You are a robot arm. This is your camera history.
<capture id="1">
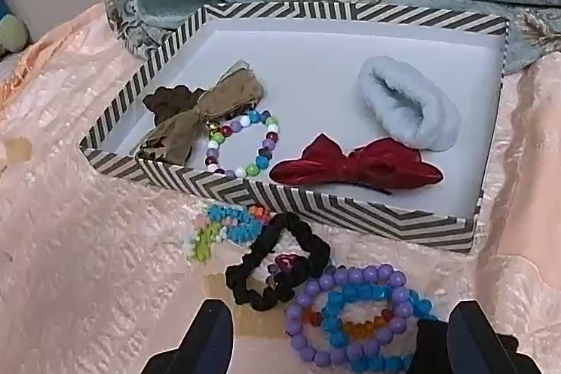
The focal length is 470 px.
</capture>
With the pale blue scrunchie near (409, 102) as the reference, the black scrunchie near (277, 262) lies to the left in the picture.
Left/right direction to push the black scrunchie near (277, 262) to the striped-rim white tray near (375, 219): right.
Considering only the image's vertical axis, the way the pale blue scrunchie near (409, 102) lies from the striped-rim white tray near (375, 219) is up.
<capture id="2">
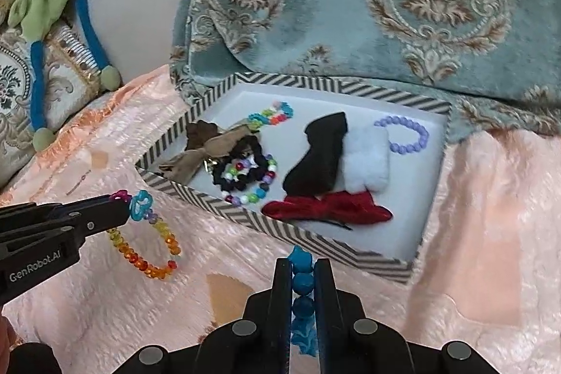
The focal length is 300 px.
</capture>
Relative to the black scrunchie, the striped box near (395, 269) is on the right in the image.
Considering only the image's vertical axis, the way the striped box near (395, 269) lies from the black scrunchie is down.
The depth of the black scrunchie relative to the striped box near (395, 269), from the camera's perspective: farther.
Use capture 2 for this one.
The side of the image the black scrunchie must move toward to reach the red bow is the right.
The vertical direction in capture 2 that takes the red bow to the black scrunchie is up.
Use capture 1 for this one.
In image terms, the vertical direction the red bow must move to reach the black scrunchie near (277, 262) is down.
